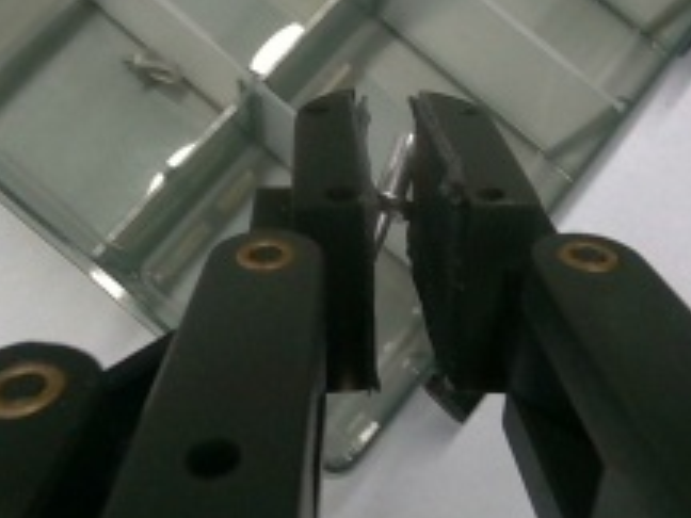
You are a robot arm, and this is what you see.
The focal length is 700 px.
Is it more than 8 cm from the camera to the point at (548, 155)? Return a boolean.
true
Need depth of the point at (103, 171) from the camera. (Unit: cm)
18
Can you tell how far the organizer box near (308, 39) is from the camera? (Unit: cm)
15
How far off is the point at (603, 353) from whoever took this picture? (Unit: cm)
6
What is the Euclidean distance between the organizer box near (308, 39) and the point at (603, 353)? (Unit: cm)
11
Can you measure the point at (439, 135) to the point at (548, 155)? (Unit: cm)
10
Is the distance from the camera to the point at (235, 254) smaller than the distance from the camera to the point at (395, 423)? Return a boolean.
true
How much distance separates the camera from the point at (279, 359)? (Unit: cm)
6
